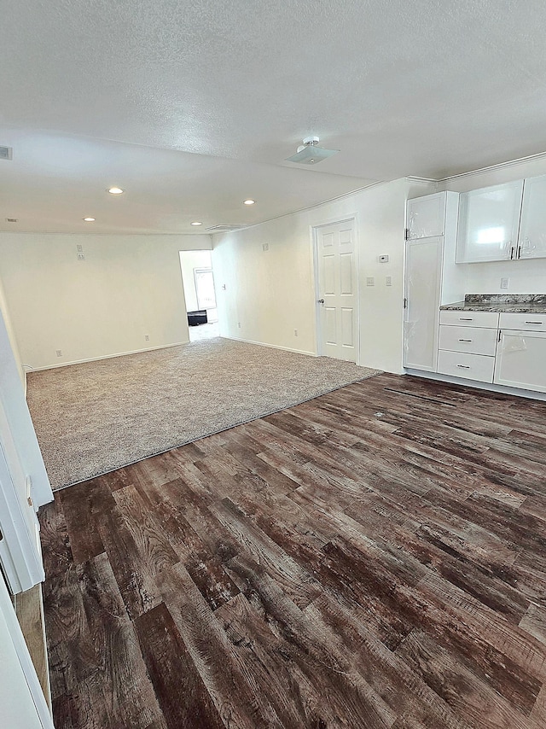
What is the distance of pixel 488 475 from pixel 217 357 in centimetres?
476

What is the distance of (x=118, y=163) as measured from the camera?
2859mm

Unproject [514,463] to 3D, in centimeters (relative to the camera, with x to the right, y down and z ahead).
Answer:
(168, 69, 243)

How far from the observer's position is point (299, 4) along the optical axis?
129 centimetres

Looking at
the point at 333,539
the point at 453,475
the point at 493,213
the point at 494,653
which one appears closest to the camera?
the point at 494,653

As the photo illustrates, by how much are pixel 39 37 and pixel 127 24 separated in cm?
37

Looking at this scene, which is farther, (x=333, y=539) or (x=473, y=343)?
(x=473, y=343)

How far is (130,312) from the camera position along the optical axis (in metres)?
6.95

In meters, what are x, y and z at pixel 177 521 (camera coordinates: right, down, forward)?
(-0.57, 0.93, 2.08)

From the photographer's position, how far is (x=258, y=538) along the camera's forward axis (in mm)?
1899

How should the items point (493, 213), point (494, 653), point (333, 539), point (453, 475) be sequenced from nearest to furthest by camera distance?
point (494, 653) → point (333, 539) → point (453, 475) → point (493, 213)

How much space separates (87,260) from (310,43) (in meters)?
6.00

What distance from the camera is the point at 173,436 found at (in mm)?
3189

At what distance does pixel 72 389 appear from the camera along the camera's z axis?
486 cm

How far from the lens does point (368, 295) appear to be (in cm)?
473

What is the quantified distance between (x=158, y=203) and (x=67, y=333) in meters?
3.31

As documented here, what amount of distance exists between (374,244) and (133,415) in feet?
11.8

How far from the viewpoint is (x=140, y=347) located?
23.6 feet

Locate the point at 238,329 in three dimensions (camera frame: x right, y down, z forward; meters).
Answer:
(-0.77, -0.77, 7.73)

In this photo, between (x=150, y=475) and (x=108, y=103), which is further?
(x=150, y=475)

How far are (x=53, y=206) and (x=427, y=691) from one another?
519cm

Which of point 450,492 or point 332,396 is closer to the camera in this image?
point 450,492

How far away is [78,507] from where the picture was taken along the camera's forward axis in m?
2.27
